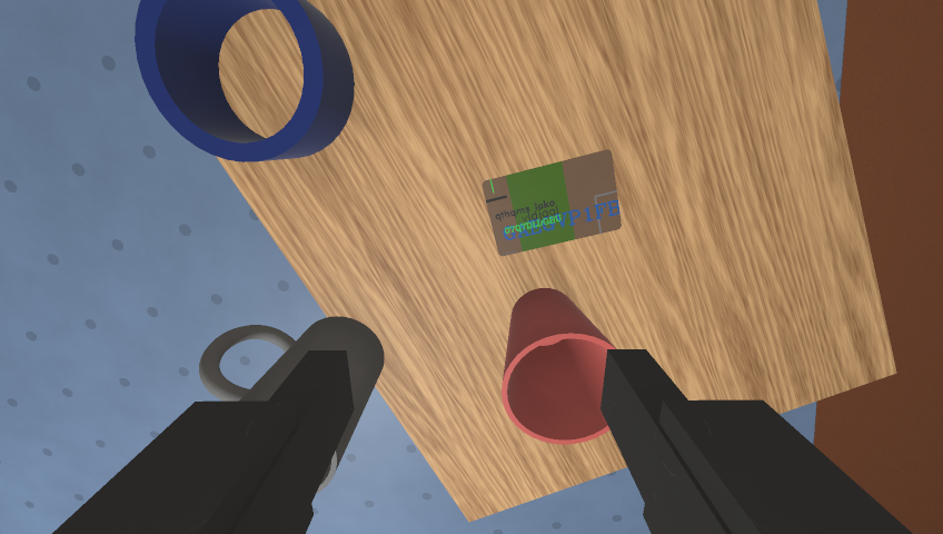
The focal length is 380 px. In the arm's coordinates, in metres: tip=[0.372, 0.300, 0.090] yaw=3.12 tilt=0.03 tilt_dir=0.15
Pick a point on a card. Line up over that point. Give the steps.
Card: at (553, 203)
Spot straight below the gripper: (482, 246)
Error right in the image ≈ 0.048 m
Error up in the image ≈ 0.031 m
Image right, in the arm's axes = (cos(yaw), sin(yaw)) = (cos(3.12), sin(3.12)) = (-1.000, 0.022)
Image up, in the arm's axes = (-sin(yaw), cos(yaw)) = (-0.022, -1.000)
Move = error right × image right + error up × image up = 0.048 × (-1.000, 0.022) + 0.031 × (-0.022, -1.000) = (-0.049, -0.030) m
Target = tip + move = (0.372, 0.300) + (-0.049, -0.030) = (0.323, 0.270) m
Length of the move = √((-0.049)² + (-0.030)²) = 0.057 m
Lined up before moving (within 0.02 m)? 0.057 ≥ 0.02, so no
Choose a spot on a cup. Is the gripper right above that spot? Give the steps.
Cup: at (554, 371)
Spot straight below the gripper: (482, 246)
Error right in the image ≈ 0.050 m
Error up in the image ≈ -0.079 m
Image right, in the arm's axes = (cos(yaw), sin(yaw)) = (cos(3.12), sin(3.12)) = (-1.000, 0.022)
Image up, in the arm's axes = (-sin(yaw), cos(yaw)) = (-0.022, -1.000)
Move = error right × image right + error up × image up = 0.050 × (-1.000, 0.022) + (-0.079) × (-0.022, -1.000) = (-0.048, 0.080) m
Target = tip + move = (0.372, 0.300) + (-0.048, 0.080) = (0.324, 0.380) m
Length of the move = √((-0.048)² + 0.080²) = 0.093 m
Lined up (within 0.02 m)? 0.093 ≥ 0.02, so no
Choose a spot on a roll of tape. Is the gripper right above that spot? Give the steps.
Roll of tape: at (197, 90)
Spot straight below the gripper: (482, 246)
Error right in the image ≈ -0.165 m
Error up in the image ≈ 0.100 m
Image right, in the arm's axes = (cos(yaw), sin(yaw)) = (cos(3.12), sin(3.12)) = (-1.000, 0.022)
Image up, in the arm's axes = (-sin(yaw), cos(yaw)) = (-0.022, -1.000)
Move = error right × image right + error up × image up = -0.165 × (-1.000, 0.022) + 0.100 × (-0.022, -1.000) = (0.163, -0.104) m
Target = tip + move = (0.372, 0.300) + (0.163, -0.104) = (0.535, 0.196) m
Length of the move = √(0.163² + (-0.104)²) = 0.193 m
Lined up (within 0.02 m)? 0.193 ≥ 0.02, so no
